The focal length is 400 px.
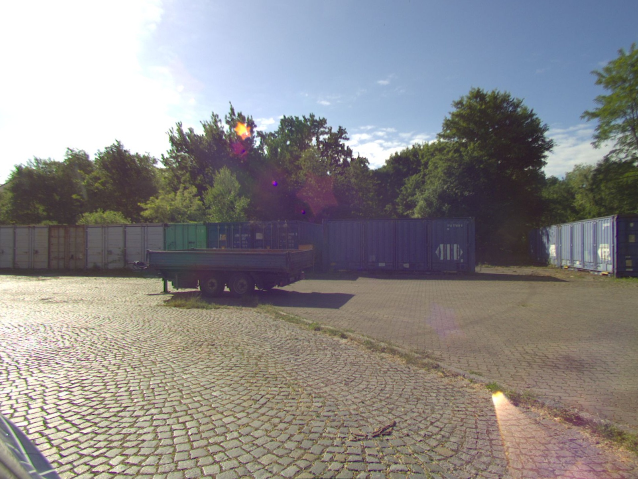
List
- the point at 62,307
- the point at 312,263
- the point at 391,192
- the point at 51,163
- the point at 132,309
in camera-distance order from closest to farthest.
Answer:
the point at 132,309, the point at 62,307, the point at 312,263, the point at 51,163, the point at 391,192

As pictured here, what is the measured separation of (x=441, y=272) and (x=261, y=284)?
9.65 metres

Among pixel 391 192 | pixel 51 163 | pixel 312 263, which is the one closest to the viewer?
pixel 312 263

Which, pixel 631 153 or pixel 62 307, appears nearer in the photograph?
pixel 62 307

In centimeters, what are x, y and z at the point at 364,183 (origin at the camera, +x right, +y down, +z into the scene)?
(542, -642, 4667)

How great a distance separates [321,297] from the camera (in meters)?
11.5

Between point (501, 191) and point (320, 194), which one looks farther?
point (320, 194)

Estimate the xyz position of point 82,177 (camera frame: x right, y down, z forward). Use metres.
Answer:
(-29.02, -7.45, 49.76)

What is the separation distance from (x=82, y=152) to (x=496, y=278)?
173 ft

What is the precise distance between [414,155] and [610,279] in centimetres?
5535

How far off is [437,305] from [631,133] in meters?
32.5

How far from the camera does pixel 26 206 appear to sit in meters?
47.6

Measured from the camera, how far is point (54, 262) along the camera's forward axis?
22.7 meters

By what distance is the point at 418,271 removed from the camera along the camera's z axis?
18.4m

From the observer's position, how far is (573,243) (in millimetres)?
20861

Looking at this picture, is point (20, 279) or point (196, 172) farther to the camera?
point (196, 172)

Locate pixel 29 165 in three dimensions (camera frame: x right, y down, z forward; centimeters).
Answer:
(-3707, -923, 5217)

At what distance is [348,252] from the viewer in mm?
19182

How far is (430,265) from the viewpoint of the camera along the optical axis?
59.7 feet

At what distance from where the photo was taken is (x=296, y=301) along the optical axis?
10.6 m

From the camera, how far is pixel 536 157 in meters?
31.1

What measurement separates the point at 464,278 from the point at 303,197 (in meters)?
29.9

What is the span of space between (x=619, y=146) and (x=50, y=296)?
120 ft
